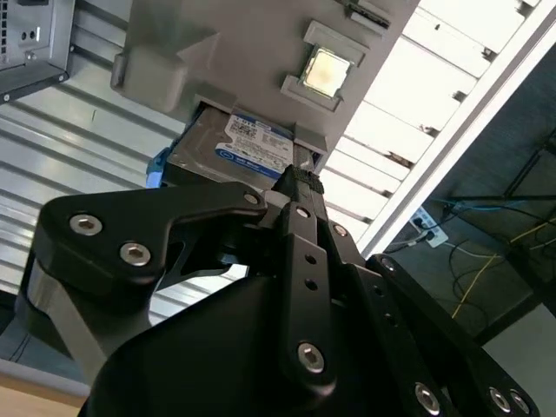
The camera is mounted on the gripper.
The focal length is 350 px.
<question>What's the z-distance of the disk at pixel <253, 146> from the camera in m?</question>
<answer>approximately 0.266m</answer>
<question>Of the point at <466, 75> and the point at <528, 330>, which is a longer way from the camera?</question>
<answer>the point at <528, 330></answer>
<question>Seen from the camera, which is farther off, the point at <40, 402> or the point at <326, 339>?</question>
<answer>the point at <40, 402></answer>
<question>What depth does the camera see the point at <219, 98> at in m?</question>
<answer>approximately 0.303m</answer>
<question>If you measured straight from the point at <219, 98> to the disk at pixel <253, 146> with a ruler, what would you get in m?</question>
<answer>approximately 0.070m</answer>
<question>How far back from the lens is the point at <420, 377> in m?</question>
<answer>approximately 0.072m</answer>
<question>Let me know the depth of the point at <56, 39>. (in m)</question>
<answer>approximately 0.300m</answer>
